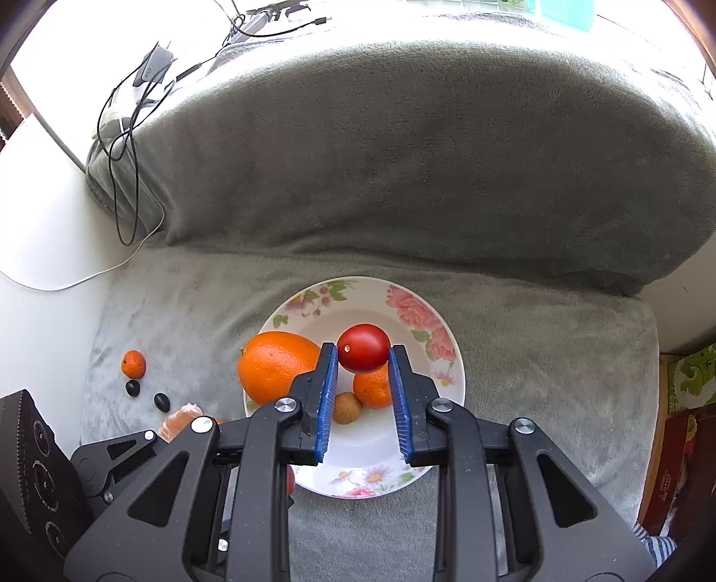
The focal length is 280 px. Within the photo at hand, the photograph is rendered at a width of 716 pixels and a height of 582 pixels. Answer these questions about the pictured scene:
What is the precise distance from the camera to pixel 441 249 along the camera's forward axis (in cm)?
24.3

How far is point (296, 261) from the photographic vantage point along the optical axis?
0.969 feet

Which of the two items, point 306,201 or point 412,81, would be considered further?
point 306,201

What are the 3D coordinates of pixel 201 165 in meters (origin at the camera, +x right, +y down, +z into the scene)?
(-0.155, -0.114, 0.219)

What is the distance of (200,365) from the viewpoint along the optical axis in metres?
0.265

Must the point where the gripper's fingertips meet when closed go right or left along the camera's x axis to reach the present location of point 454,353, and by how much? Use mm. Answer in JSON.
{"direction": "right", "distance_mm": 67}

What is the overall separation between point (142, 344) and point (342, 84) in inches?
16.06

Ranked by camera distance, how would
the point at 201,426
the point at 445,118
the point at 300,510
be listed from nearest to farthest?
the point at 201,426 → the point at 445,118 → the point at 300,510

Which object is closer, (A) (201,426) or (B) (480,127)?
(A) (201,426)

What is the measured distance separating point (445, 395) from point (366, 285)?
0.356ft

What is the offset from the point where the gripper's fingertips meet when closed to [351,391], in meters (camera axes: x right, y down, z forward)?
(-0.008, 0.054, 0.086)

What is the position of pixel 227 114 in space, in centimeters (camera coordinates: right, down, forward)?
(-10.0, -12.6, 16.1)

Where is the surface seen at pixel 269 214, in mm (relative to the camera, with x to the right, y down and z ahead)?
(-98, -74, 282)

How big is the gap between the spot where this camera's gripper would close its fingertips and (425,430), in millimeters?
61

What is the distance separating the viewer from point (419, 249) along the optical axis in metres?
0.253

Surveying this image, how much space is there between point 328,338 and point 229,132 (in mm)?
194

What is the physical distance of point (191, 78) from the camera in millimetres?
213

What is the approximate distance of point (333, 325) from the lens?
0.238m

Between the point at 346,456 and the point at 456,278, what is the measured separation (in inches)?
7.12

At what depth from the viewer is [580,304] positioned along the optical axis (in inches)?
7.79

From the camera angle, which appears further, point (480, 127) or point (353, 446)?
point (353, 446)

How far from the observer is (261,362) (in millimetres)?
173

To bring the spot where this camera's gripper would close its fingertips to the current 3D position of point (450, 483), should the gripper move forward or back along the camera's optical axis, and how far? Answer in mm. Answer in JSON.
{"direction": "back", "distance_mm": 80}

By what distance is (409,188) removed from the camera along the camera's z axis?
7.62 inches

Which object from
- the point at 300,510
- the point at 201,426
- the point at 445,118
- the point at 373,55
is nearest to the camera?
the point at 201,426

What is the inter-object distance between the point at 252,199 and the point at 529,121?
0.257m

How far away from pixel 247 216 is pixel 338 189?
14.0 centimetres
